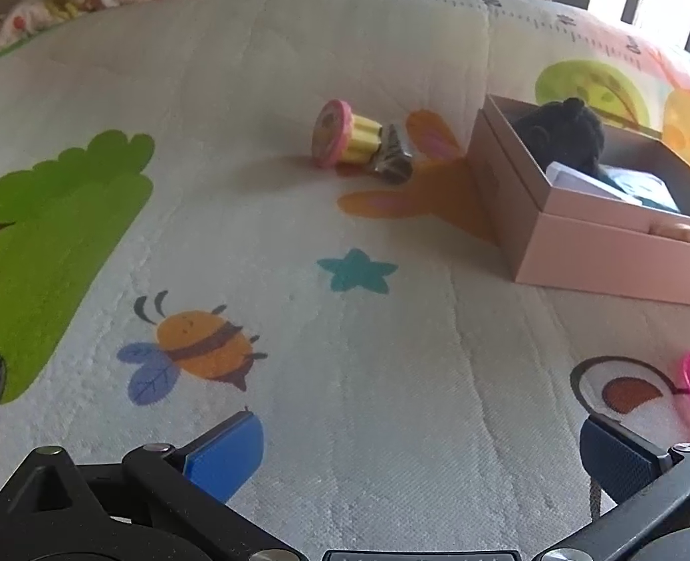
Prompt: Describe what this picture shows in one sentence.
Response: A two-fingered gripper with blue pads reaches over a pale surface printed with cartoon pictures, where a small pink and yellow item lies on its side near an open pink box with things in it.

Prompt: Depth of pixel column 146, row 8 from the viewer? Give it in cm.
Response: approx. 48.0 centimetres

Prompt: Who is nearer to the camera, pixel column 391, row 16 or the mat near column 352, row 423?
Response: the mat near column 352, row 423

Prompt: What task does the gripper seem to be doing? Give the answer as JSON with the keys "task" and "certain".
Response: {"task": "possibly picking up the small item lying on the printed surface and putting it in the open box", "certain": false}

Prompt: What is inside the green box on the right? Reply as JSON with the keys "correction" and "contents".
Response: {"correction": "The box on the right is pink, not green.", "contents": "a dark, fuzzy-looking item and some white or pale flat items"}

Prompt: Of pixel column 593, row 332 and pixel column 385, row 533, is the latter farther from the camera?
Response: nope

